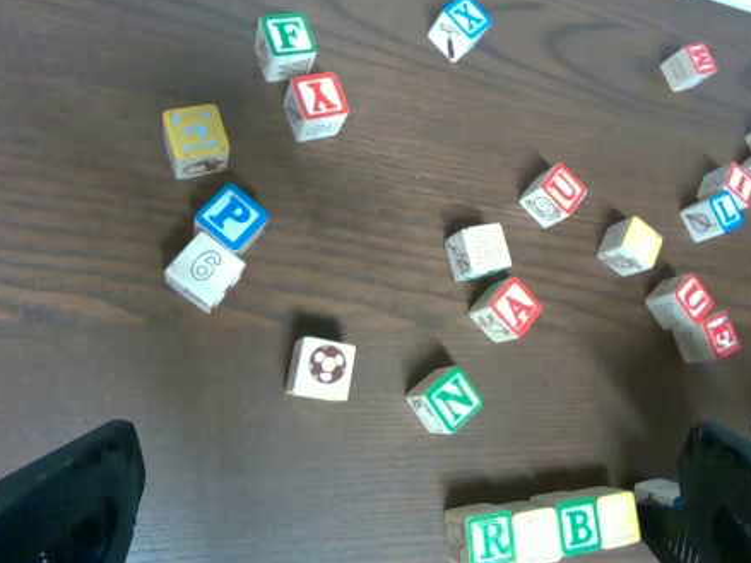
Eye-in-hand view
Question: What distance is the yellow block at [194, 130] from the camera at?
A: 3.1 in
B: 12.3 in
C: 24.3 in
D: 6.2 in
Answer: B

Question: What gripper opening do I need for the pale block at [324, 358]?
A: 0.7 in
B: 2.5 in
C: 1.3 in
Answer: C

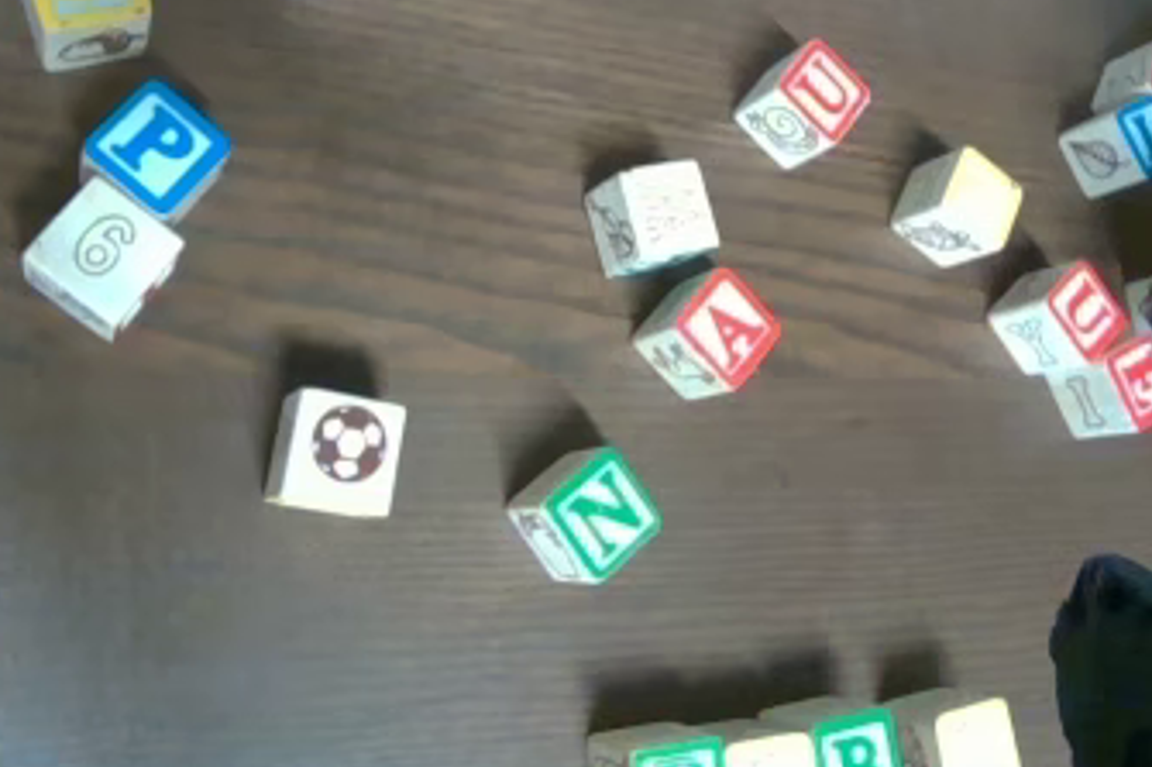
Question: What distance is the pale block at [342, 431] from the camera at?
A: 7.4 in
B: 12.0 in
Answer: B

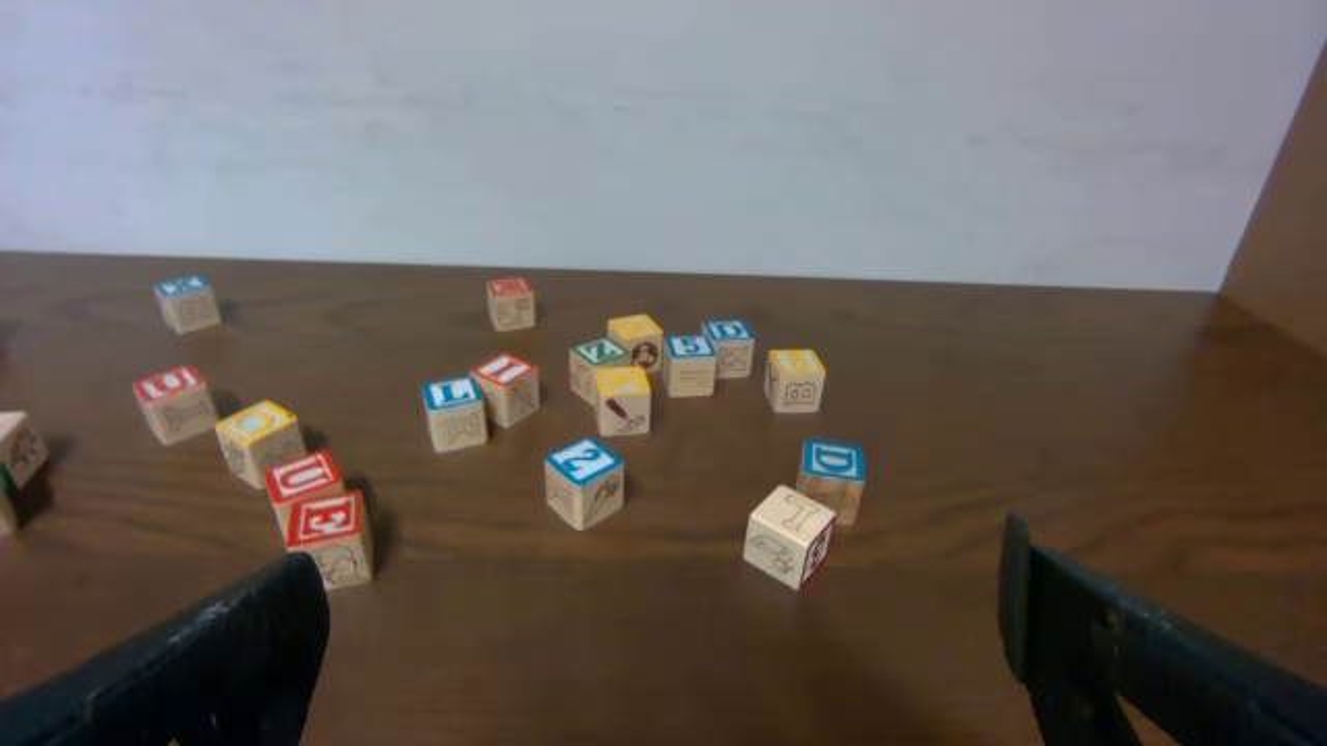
Question: What distance is the pale block at [791, 527] from the camera at?
A: 12.1 in
B: 17.6 in
C: 8.2 in
Answer: A

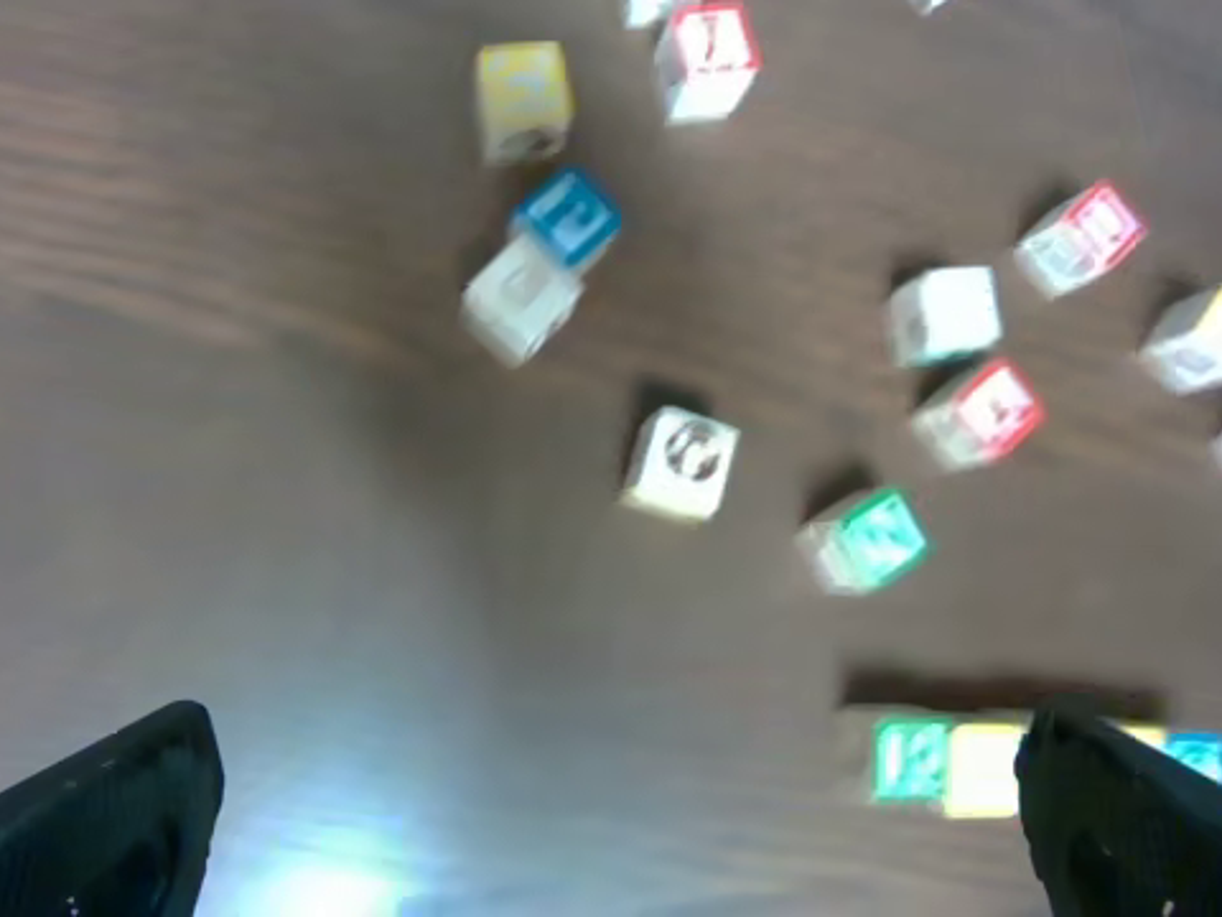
Question: What distance is the green block at [907, 737] from the camera at?
A: 11.7 in
B: 6.8 in
Answer: A

